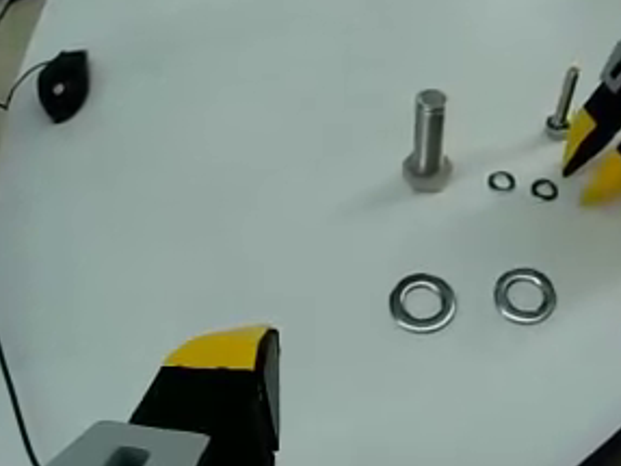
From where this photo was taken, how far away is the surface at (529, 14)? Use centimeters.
41.3 centimetres from the camera.
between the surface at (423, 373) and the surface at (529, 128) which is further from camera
The surface at (529, 128) is further.
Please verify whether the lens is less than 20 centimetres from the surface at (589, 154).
No.
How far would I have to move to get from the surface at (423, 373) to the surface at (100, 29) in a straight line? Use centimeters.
Roughly 53.8 centimetres in a straight line.
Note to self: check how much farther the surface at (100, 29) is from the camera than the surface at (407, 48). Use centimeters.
11.5 centimetres more distance.
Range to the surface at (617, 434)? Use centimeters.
The surface at (617, 434) sits about 18.7 centimetres away.
